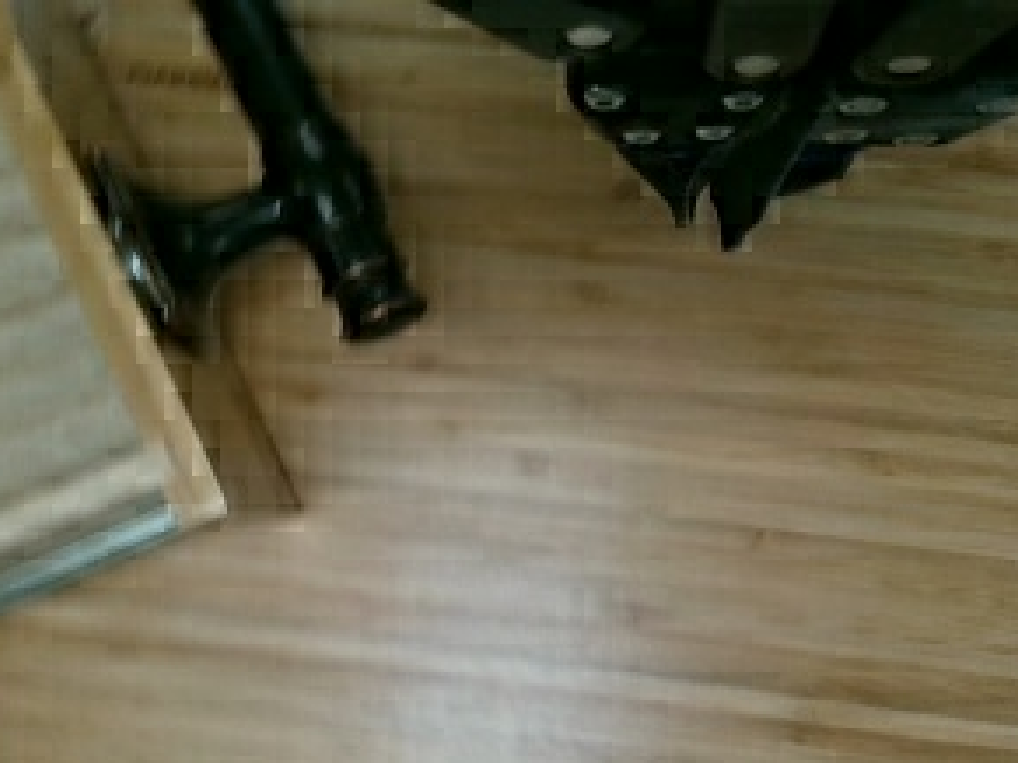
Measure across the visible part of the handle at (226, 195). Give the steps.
Actual span ≈ 6.8 cm
Endpoints: (118, 242), (356, 140)
Span in pixels = √((356 − 118)² + (242 − 140)²) = 259 px
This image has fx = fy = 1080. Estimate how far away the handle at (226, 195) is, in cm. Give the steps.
Depth = focal length × actual span ÷ span in pixels = 1080 × 6.8 ÷ 259 = 28.4 cm
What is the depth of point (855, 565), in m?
0.342
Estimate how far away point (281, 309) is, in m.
0.351
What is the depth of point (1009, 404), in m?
0.348
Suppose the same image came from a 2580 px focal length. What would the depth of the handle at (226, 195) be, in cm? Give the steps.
Depth = focal length × actual span ÷ span in pixels = 2580 × 6.8 ÷ 259 = 67.7 cm
